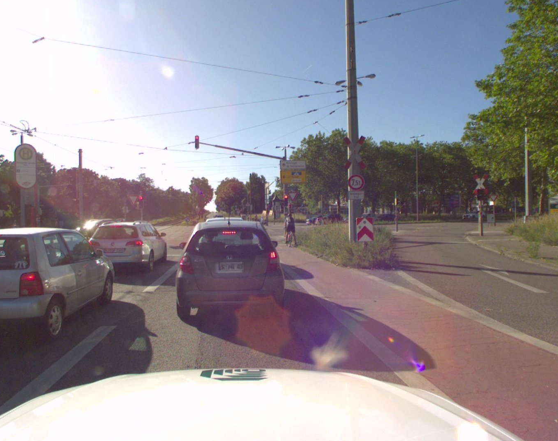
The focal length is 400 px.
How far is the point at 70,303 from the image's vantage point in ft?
17.0

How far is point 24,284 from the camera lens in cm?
447

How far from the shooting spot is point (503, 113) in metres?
23.4

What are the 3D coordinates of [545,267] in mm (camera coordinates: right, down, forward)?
(7653, 1356, 12867)

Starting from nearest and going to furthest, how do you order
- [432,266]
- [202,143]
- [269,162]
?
[432,266]
[202,143]
[269,162]

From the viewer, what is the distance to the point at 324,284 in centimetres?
945

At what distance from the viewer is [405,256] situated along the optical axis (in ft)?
52.2

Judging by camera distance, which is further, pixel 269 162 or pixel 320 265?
pixel 269 162

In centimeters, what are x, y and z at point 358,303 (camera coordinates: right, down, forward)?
(134, 145, 734)

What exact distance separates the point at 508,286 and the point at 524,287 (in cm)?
28

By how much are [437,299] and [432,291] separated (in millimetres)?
951

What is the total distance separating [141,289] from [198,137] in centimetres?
1928

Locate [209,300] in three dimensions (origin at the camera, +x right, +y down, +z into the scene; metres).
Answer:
(-1.05, 1.14, 5.69)

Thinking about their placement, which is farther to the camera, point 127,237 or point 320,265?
point 320,265

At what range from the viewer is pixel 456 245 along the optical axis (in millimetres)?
21064

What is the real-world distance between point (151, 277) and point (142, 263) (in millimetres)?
702

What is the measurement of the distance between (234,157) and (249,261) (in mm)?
21325

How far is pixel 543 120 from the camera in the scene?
24.9 meters

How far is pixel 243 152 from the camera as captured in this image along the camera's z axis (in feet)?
94.0

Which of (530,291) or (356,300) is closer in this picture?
(356,300)

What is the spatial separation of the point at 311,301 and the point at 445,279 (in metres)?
4.53

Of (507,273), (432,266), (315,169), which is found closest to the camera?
(507,273)

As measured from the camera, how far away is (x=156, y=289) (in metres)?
8.36
